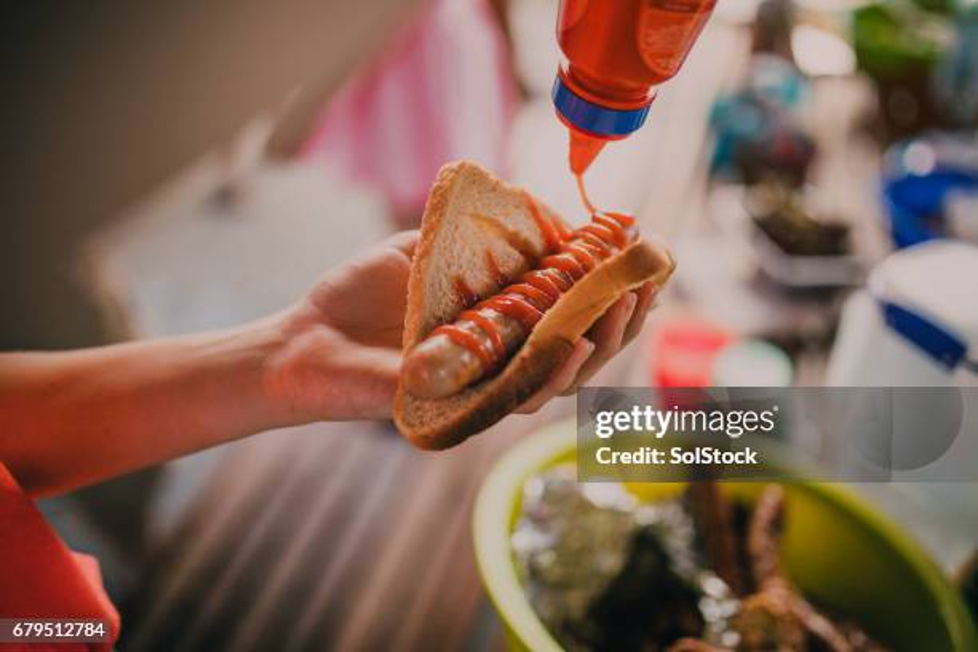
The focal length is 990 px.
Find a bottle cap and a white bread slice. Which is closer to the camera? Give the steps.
Bottle cap: pixel (595, 114), depth ≈ 39.4 cm
White bread slice: pixel (462, 258), depth ≈ 48.5 cm
Depths: 39.4 < 48.5
Closer: bottle cap
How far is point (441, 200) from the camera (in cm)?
47.2
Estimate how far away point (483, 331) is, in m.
0.434
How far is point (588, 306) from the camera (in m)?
0.431
